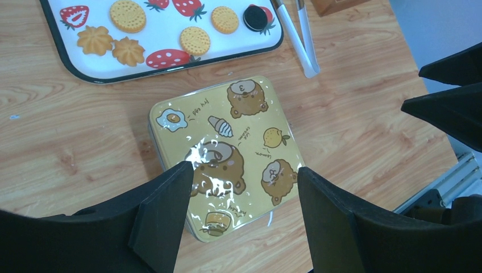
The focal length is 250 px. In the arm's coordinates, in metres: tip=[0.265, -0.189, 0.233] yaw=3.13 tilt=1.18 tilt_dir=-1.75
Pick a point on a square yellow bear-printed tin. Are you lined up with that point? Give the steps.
Square yellow bear-printed tin: pixel (220, 127)
Where the gripper would land if lowered straight down: (186, 191)
Offset right in the image ≈ 0.026 m
Offset up in the image ≈ 0.078 m
Image right, in the arm's axes = (cos(yaw), sin(yaw)) = (cos(3.13), sin(3.13)) = (-1.000, 0.012)
Image up, in the arm's axes = (-sin(yaw), cos(yaw)) = (-0.012, -1.000)
Move = offset right × image right + offset up × image up = 0.026 × (-1.000, 0.012) + 0.078 × (-0.012, -1.000) = (-0.027, -0.078) m
New position = tip + move = (0.265, -0.189) + (-0.027, -0.078) = (0.238, -0.267) m
Distance to move = √((-0.027)² + (-0.078)²) = 0.083 m
Lined up (within 0.02 m)? 0.083 ≥ 0.02, so no
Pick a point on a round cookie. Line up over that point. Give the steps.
Round cookie: pixel (195, 39)
Where the gripper would land if lowered straight down: (186, 191)
Offset right in the image ≈ -0.011 m (as if seen from straight overhead; perspective puts the point's pixel right of the landing spot)
Offset up in the image ≈ 0.232 m
Image right, in the arm's axes = (cos(yaw), sin(yaw)) = (cos(3.13), sin(3.13)) = (-1.000, 0.012)
Image up, in the arm's axes = (-sin(yaw), cos(yaw)) = (-0.012, -1.000)
Move = offset right × image right + offset up × image up = -0.011 × (-1.000, 0.012) + 0.232 × (-0.012, -1.000) = (0.008, -0.232) m
New position = tip + move = (0.265, -0.189) + (0.008, -0.232) = (0.273, -0.421) m
Distance to move = √(0.008² + (-0.232)²) = 0.232 m
Already lined up (within 0.02 m)? 0.232 ≥ 0.02, so no
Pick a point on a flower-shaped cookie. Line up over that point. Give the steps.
Flower-shaped cookie: pixel (96, 40)
Where the gripper would land if lowered straight down: (186, 191)
Offset right in the image ≈ -0.144 m
Offset up in the image ≈ 0.195 m
Image right, in the arm's axes = (cos(yaw), sin(yaw)) = (cos(3.13), sin(3.13)) = (-1.000, 0.012)
Image up, in the arm's axes = (-sin(yaw), cos(yaw)) = (-0.012, -1.000)
Move = offset right × image right + offset up × image up = -0.144 × (-1.000, 0.012) + 0.195 × (-0.012, -1.000) = (0.142, -0.197) m
New position = tip + move = (0.265, -0.189) + (0.142, -0.197) = (0.407, -0.386) m
Distance to move = √(0.142² + (-0.197)²) = 0.243 m
Already lined up (within 0.02 m)? 0.243 ≥ 0.02, so no
